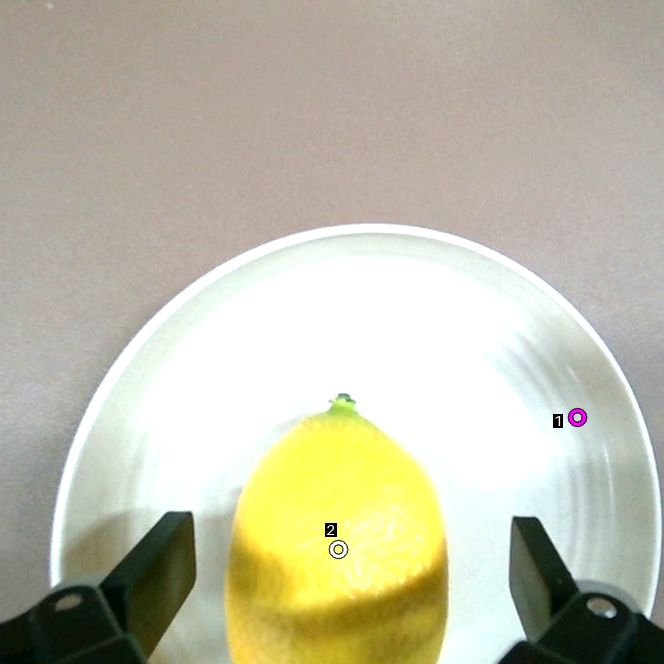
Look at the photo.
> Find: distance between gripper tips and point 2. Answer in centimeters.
3.8 cm.
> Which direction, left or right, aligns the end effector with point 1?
Right.
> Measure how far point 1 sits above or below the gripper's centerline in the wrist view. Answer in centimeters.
Up: 3.0 cm.
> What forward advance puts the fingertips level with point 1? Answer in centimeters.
3.7 cm.
